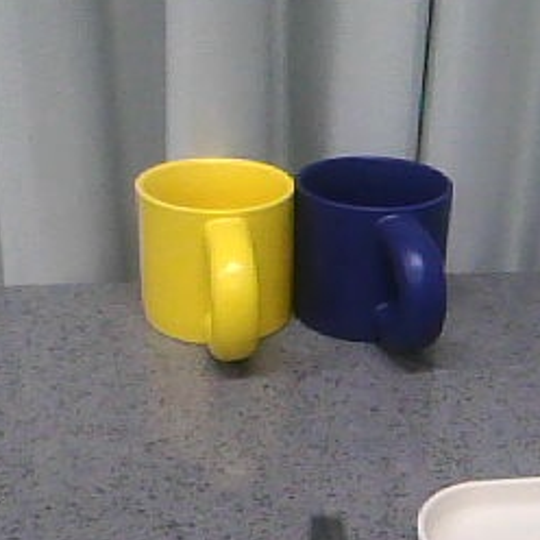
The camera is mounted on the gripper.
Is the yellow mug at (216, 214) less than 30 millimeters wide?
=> no
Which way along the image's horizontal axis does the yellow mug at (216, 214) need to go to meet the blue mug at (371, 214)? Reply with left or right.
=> right
